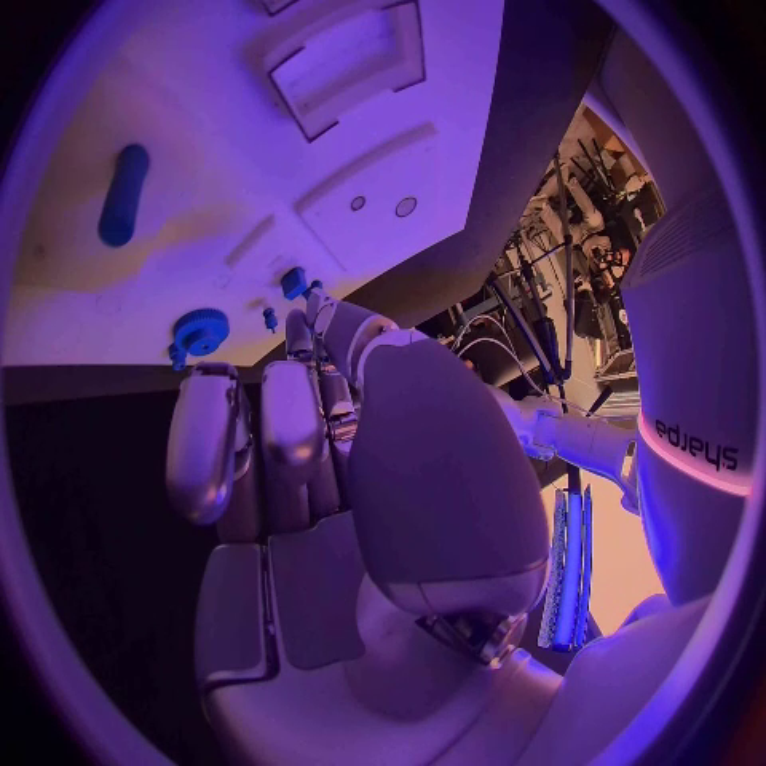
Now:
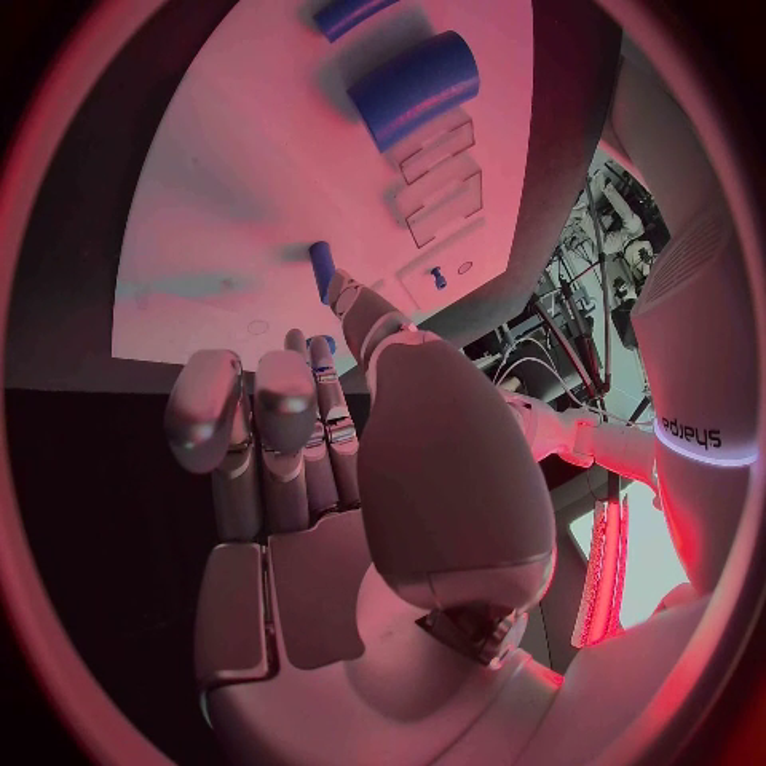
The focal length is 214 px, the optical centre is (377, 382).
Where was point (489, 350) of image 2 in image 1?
[442, 332]
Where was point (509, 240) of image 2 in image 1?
[471, 180]
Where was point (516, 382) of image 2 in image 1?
[469, 364]
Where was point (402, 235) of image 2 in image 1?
[294, 134]
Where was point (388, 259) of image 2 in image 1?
[277, 179]
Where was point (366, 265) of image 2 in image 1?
[240, 190]
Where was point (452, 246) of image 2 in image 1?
[384, 165]
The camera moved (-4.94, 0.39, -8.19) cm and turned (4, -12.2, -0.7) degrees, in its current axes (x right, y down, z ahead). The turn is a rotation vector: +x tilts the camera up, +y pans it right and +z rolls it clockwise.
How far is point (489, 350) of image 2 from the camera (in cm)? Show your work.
Match in image 1: (442, 332)
Lens distortion: too large to triangulate
Depth by eye ≈ 159.0 cm
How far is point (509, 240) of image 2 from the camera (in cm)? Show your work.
Match in image 1: (471, 180)
Lens distortion: too large to triangulate
Depth by eye ≈ 24.2 cm
